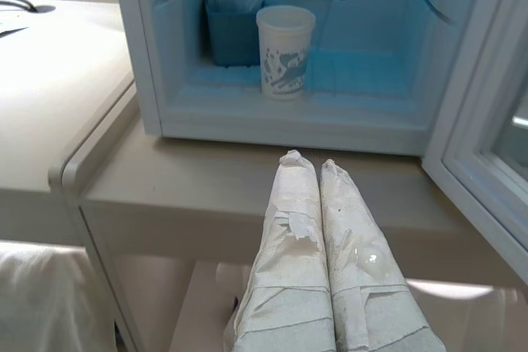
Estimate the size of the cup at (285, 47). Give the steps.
Actual size ≈ 11.4 cm
Opposite edges: (285, 5), (285, 99)
Apparent size = 99 - 5 = 94 px
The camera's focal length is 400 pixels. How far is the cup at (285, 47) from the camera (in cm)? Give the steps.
Distance = focal length × actual size / apparent size = 400 × 11.4 / 94 = 48.5 cm
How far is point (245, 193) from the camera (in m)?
0.467
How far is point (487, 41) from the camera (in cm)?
36.6
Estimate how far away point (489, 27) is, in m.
0.360
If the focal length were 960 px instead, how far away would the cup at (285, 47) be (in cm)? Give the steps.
Distance = focal length × actual size / apparent size = 960 × 11.4 / 94 = 116.4 cm
